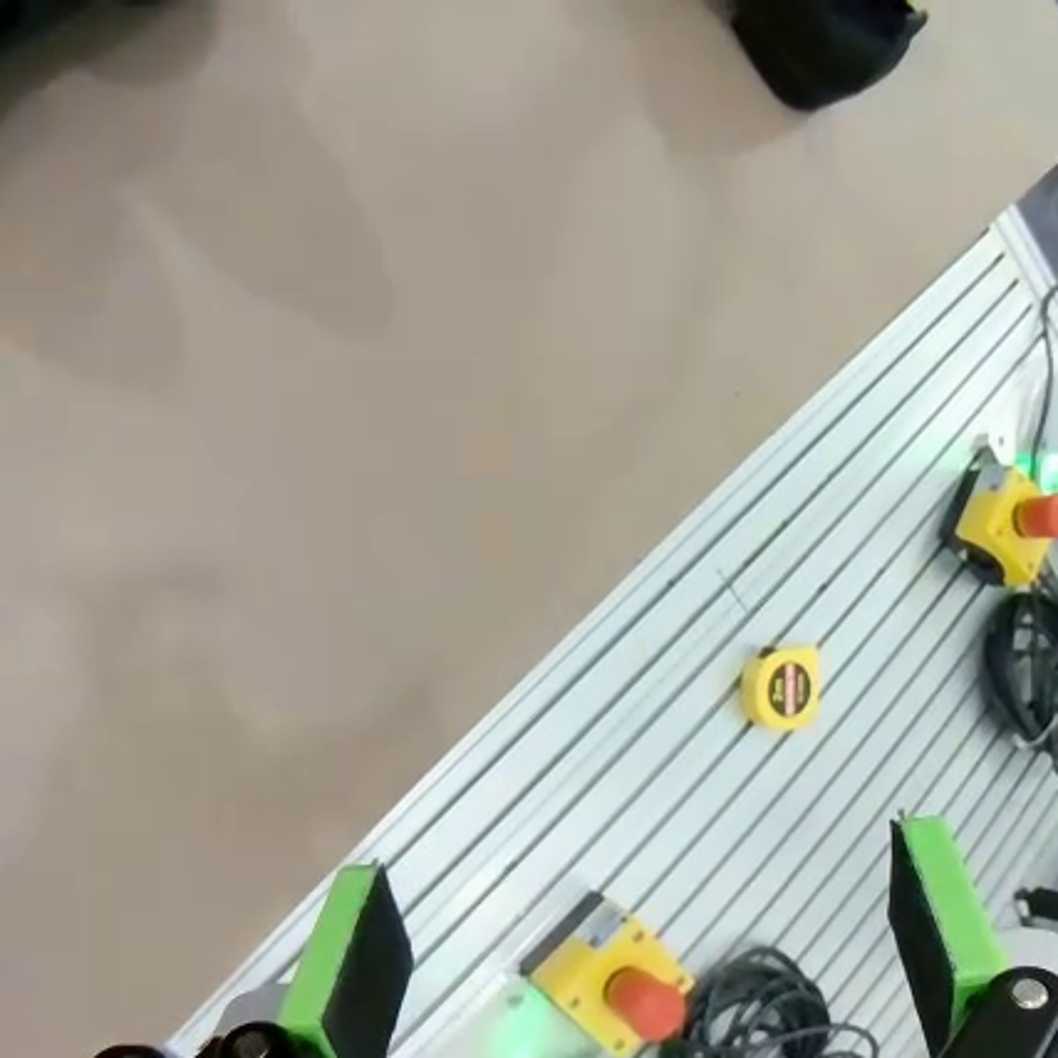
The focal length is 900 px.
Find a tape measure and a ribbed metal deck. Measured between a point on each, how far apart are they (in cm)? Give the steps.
Tape measure: at (781, 682), depth: about 63.6 cm
Ribbed metal deck: at (620, 779), depth: about 59.8 cm
Difference in the image plane: about 13.0 cm
Depth difference = 63.6 - 59.8 = 3.8 cm
Total distance = sqrt(difference in the image plane^2 + depth difference^2) = sqrt(13.0^2 + 3.8^2) = 13.5 cm
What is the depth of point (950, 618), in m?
0.751
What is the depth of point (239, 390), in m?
0.347
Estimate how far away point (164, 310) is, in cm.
32.9
